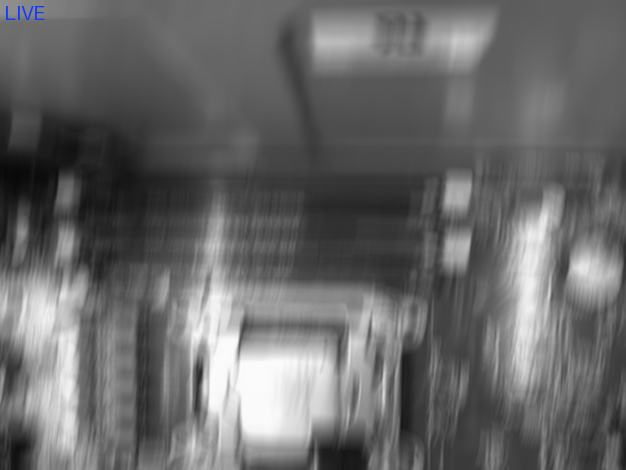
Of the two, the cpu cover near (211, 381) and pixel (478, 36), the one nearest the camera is pixel (478, 36).
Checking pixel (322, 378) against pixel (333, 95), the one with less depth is pixel (333, 95).
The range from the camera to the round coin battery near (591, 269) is 18.3 centimeters.
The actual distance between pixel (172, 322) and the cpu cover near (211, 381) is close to 2.9 centimeters.
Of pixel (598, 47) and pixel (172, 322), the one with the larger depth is pixel (172, 322).
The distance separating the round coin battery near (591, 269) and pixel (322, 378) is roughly 10.9 centimeters.
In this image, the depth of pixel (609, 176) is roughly 18.8 centimeters.
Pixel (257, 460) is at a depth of 19.0 centimeters.
